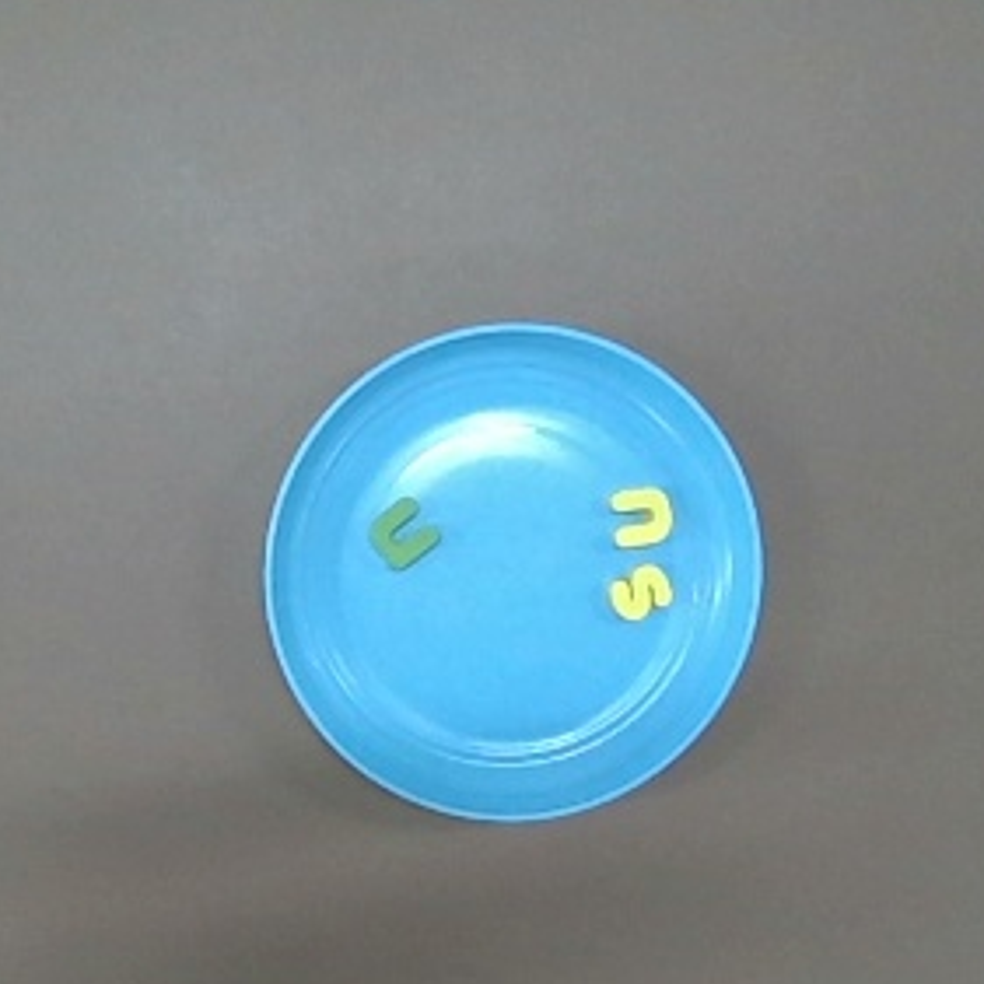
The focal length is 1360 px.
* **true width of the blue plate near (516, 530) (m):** 0.196
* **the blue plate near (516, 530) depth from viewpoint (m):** 0.554
